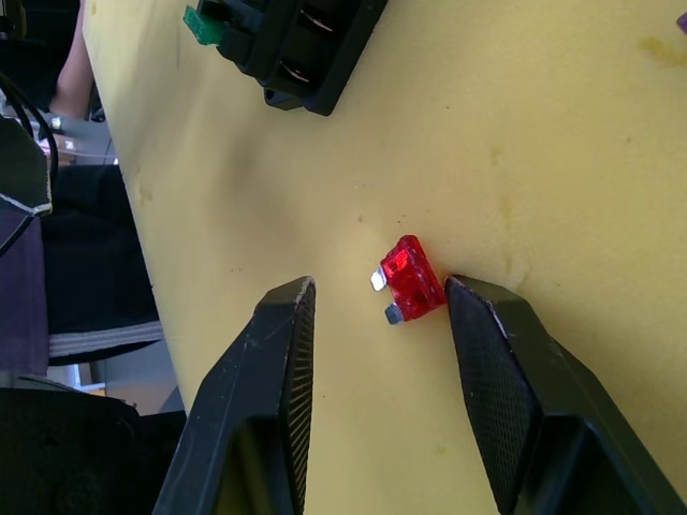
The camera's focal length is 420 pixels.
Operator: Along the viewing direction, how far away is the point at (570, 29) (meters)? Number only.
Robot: 0.078
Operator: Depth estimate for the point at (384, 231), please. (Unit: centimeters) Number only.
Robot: 11.4
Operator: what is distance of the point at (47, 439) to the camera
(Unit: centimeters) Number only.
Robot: 23.7
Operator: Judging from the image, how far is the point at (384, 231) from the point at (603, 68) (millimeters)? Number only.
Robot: 60
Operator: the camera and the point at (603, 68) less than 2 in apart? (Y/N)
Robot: N
